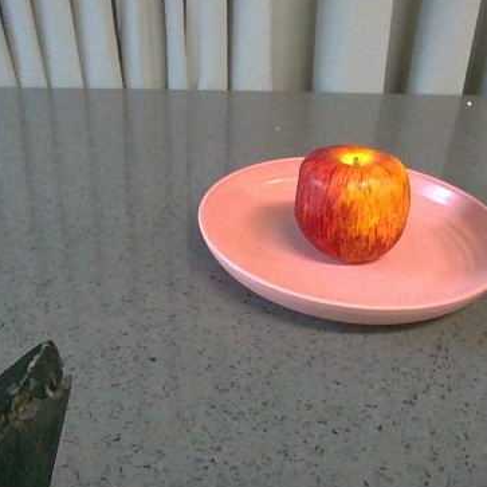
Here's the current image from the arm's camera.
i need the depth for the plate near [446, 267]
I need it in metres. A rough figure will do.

I'd estimate 0.33 metres.

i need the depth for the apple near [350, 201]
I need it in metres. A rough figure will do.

I'd estimate 0.29 metres.

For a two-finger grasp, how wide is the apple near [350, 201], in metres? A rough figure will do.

0.07 metres wide.

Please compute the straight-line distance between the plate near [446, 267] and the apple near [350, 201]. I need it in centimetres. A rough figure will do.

Around 9 centimetres.

